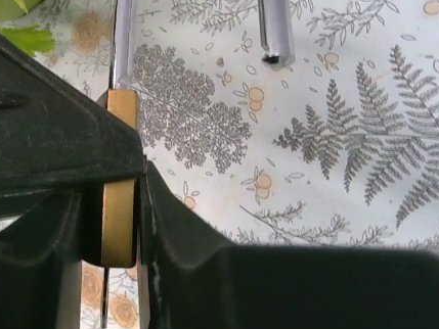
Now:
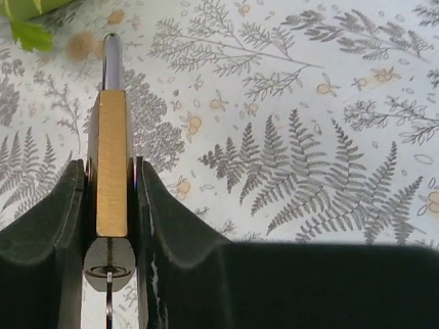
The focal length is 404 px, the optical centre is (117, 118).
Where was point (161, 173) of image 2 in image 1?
[228, 168]
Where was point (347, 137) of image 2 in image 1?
out of view
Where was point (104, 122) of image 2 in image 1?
moved
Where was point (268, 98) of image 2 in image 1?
[350, 40]
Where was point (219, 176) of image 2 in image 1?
[307, 159]
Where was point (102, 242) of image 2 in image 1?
moved
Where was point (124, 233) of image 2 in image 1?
moved
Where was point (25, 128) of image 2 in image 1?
hidden
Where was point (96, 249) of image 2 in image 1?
moved
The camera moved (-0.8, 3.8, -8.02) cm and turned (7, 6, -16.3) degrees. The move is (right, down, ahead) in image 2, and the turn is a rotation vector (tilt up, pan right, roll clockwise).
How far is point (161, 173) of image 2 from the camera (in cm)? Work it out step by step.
In image 1: (228, 168)
Lens distortion: small
With the camera's turn undone = (228, 168) rotated by (-7, -6, 16.3) degrees = (161, 241)
Disparity in y = 241 − 173 = 68 px
Pixels from centre = 241 − 118 = 123 px
Depth = (focal length × move down − pixels from centre × move ahead) ÷ disparity = (404 × 3.8 − 123 × (-8.02)) ÷ 68 = (1535.2 − (-986.46)) ÷ 68 = 2521.66 ÷ 68 = 37.1 cm
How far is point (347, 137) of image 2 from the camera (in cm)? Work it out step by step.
In image 1: out of view, so can't triangulate
Depth by eye ≈ 30.0 cm
